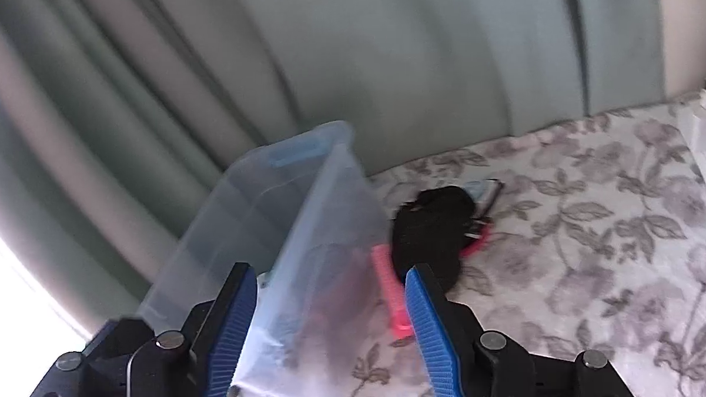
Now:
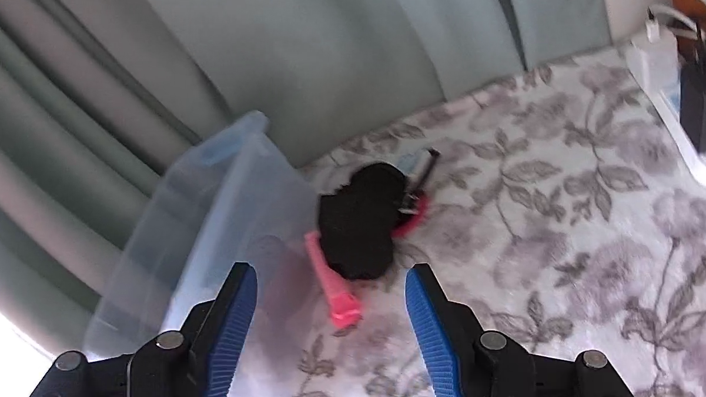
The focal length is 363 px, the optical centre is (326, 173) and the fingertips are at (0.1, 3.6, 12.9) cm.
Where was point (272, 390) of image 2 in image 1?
[326, 393]
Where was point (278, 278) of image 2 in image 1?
[339, 286]
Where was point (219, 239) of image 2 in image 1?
[306, 245]
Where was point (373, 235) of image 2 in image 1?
[442, 255]
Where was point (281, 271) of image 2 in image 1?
[342, 279]
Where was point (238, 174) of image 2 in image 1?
[326, 183]
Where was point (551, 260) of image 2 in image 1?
[600, 293]
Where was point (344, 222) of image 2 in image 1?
[418, 239]
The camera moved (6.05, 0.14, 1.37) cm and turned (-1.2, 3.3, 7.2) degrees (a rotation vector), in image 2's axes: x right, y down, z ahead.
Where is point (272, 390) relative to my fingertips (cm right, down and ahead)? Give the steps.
In image 1: (326, 393)
Lens distortion: too large to triangulate
Depth by eye ≈ 29.5 cm
Right of the camera ≈ -5.1 cm
Down from the camera ≈ 20.4 cm
Offset = (right, down, depth) - fingertips = (-5.1, 20.4, 29.5) - (0.1, 3.6, 12.9) = (-5.2, 16.8, 16.6) cm
Would the fingertips close on that exact spot? no
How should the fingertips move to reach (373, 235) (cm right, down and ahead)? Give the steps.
In image 1: (442, 255)
Lens distortion: too large to triangulate
Depth by eye ≈ 32.1 cm
Right of the camera ≈ 4.3 cm
Down from the camera ≈ 5.6 cm
Offset = (right, down, depth) - fingertips = (4.3, 5.6, 32.1) - (0.1, 3.6, 12.9) = (4.2, 2.0, 19.2) cm
Would the fingertips close on that exact spot? no
